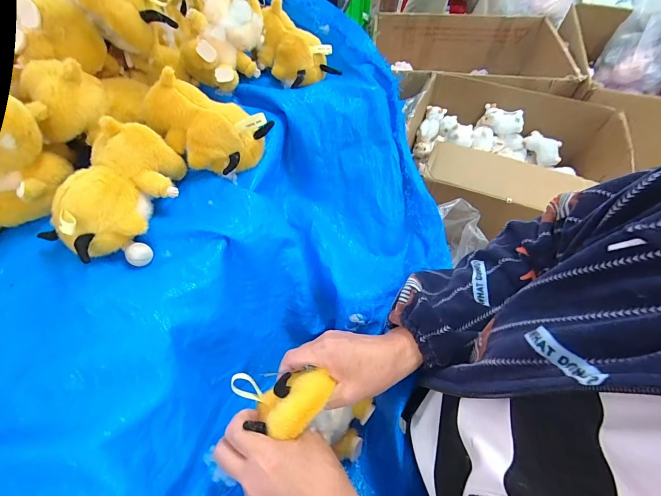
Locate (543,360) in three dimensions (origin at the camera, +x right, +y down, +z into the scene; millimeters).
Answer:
(136, 72, 201)

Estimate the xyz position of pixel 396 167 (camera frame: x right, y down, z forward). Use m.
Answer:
(0.108, -0.132, 0.513)

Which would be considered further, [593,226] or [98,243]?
[98,243]

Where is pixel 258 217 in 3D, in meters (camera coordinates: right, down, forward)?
(-0.087, -0.037, 0.378)

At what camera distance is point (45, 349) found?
0.905 feet

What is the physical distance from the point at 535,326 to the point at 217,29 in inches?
20.00

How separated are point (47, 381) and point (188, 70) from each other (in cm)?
41.6

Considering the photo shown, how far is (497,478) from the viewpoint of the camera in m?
0.191

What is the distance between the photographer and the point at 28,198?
329mm

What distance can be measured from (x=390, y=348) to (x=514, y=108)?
1045mm

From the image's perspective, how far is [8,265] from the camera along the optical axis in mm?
330

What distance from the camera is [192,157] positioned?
0.377 metres

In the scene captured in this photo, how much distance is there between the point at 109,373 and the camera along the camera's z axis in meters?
0.265

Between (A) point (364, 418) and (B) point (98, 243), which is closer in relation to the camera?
(B) point (98, 243)

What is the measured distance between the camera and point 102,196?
30.4 cm

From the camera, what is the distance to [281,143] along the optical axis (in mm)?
463

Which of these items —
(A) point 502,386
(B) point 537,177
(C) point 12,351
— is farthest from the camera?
(B) point 537,177

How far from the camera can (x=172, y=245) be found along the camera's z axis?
0.339 metres

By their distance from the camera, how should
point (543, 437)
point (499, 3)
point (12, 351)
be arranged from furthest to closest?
point (499, 3), point (12, 351), point (543, 437)

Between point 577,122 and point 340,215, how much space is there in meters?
0.928

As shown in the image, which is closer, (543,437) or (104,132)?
(543,437)

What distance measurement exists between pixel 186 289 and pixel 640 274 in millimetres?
346

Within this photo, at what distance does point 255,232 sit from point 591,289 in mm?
308
